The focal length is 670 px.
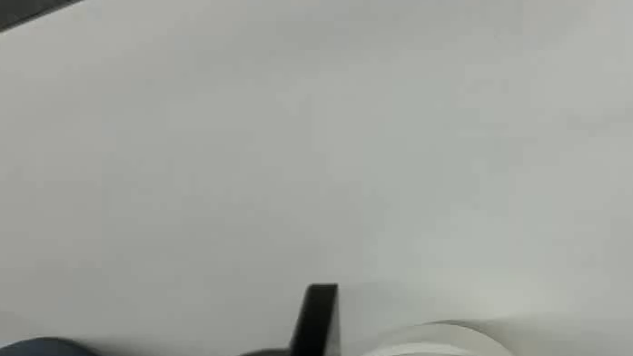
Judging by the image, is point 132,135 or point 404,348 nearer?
point 404,348

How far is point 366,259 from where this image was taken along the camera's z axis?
1.353 feet

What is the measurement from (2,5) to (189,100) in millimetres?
1262

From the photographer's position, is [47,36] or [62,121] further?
[62,121]

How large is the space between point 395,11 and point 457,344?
0.195 meters

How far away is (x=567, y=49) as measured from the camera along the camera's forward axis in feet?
1.040

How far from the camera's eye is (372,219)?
1.301ft

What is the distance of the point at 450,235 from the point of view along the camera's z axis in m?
0.388

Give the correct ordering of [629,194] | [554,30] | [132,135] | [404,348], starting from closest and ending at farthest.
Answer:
[554,30] → [629,194] → [404,348] → [132,135]

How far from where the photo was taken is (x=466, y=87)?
0.341 metres

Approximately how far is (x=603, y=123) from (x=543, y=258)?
91 mm

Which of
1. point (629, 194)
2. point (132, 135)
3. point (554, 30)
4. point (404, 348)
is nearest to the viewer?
point (554, 30)

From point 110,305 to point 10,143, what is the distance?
13.0 cm

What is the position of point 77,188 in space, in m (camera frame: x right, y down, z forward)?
(-0.150, 0.008, 0.445)

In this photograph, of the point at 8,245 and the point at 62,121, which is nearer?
the point at 62,121

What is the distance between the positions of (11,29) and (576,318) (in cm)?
36.8

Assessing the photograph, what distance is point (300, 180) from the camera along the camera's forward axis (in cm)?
39.7

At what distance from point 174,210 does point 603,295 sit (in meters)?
0.269

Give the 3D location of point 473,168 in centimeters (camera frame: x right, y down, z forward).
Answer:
(8.7, -0.5, 36.1)

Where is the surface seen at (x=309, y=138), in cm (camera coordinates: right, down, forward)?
(-0.3, -2.2, 38.1)

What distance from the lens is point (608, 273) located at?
14.61 inches

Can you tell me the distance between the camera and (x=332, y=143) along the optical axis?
14.88 inches

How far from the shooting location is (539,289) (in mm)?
389
